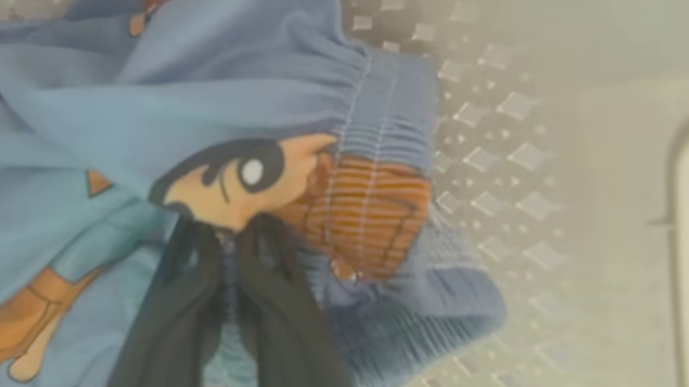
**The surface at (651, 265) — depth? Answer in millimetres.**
The surface at (651, 265) sits about 128 mm away.

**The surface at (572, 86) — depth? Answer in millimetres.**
The surface at (572, 86) sits about 128 mm away.

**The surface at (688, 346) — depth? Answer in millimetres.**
The surface at (688, 346) sits about 124 mm away.

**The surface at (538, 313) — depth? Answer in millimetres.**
The surface at (538, 313) sits about 151 mm away.

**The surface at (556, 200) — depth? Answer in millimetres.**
The surface at (556, 200) sits about 141 mm away.

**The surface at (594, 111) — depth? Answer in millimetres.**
The surface at (594, 111) sits about 127 mm away.

